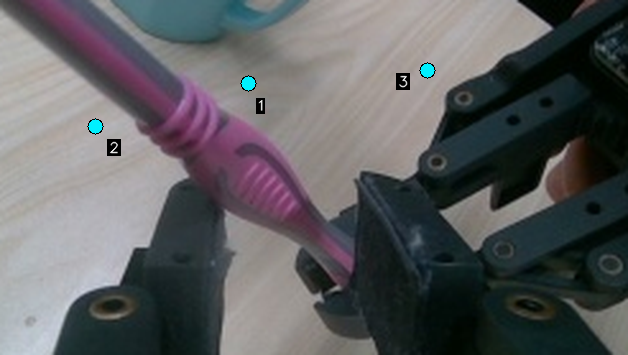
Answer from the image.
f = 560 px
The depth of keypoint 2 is 8.8 in.
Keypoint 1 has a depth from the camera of 10.9 in.
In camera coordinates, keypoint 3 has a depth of 13.7 in.
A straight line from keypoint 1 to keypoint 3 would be 4.9 in long.
